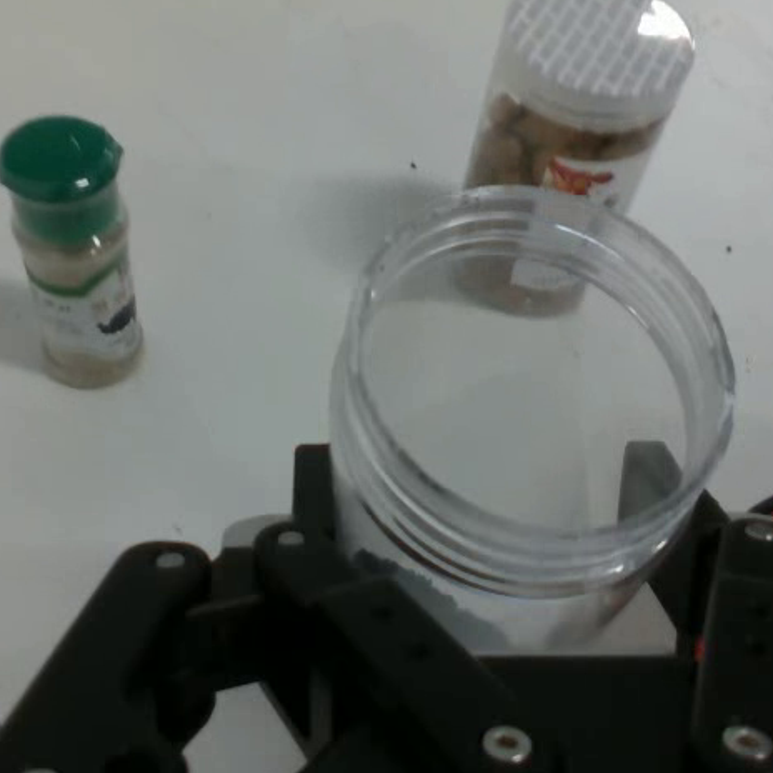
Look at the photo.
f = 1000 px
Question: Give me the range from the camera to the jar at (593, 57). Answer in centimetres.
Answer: Somewhere near 32.6 centimetres.

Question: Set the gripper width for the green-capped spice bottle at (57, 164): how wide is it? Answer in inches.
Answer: Probably around 1.3 inches.

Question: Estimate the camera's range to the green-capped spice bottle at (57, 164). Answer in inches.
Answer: I'd estimate 12.0 inches.

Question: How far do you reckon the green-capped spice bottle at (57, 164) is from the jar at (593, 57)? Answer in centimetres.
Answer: Close to 17.3 centimetres.

